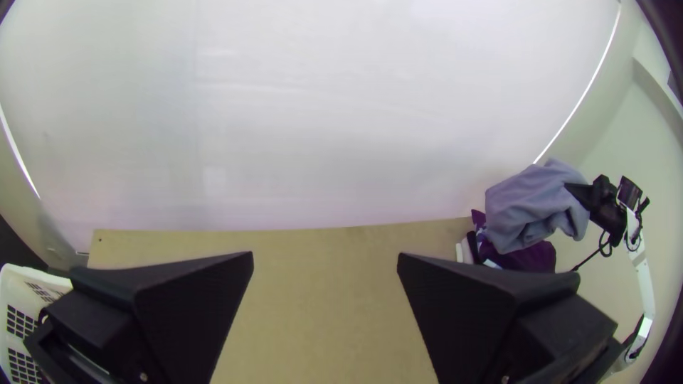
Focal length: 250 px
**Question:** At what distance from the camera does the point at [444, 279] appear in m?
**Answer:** 0.072 m

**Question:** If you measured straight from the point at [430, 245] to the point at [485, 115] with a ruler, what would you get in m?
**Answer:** 0.390 m

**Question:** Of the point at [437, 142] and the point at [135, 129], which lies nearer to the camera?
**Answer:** the point at [135, 129]

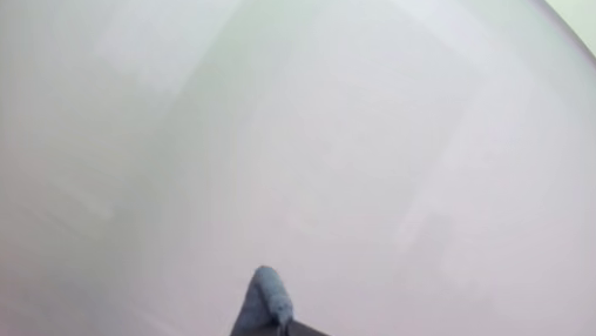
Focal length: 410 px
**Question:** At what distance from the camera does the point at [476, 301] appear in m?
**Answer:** 0.742 m

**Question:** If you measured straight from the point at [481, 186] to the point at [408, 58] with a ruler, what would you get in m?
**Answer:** 0.280 m

